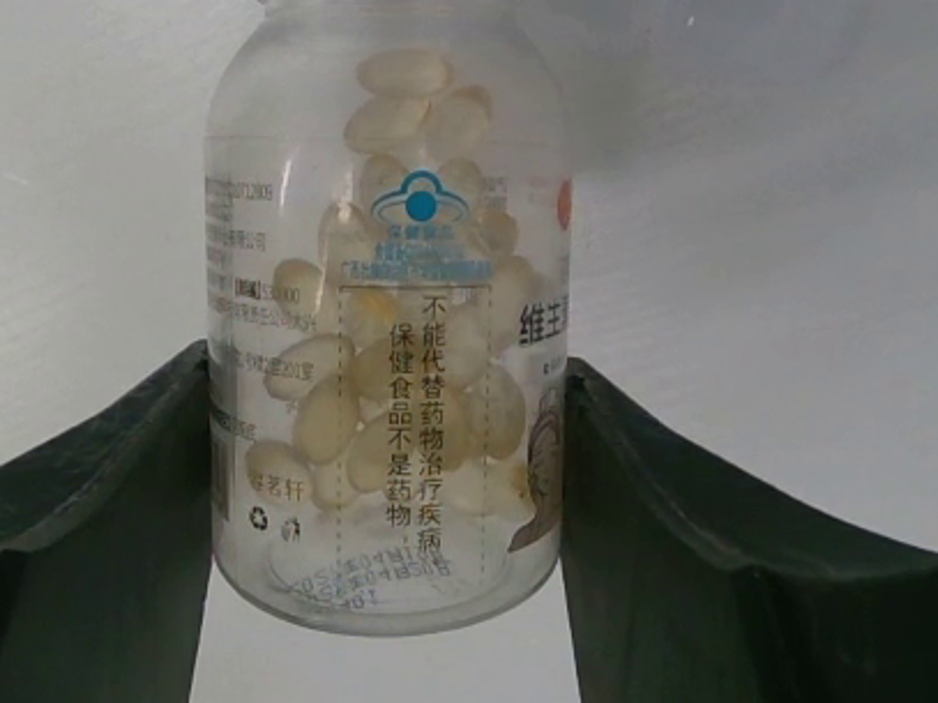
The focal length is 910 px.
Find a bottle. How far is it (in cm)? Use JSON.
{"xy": [388, 178], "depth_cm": 10.5}
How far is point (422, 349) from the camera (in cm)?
10.6
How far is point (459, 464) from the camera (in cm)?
10.8
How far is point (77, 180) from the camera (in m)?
0.193
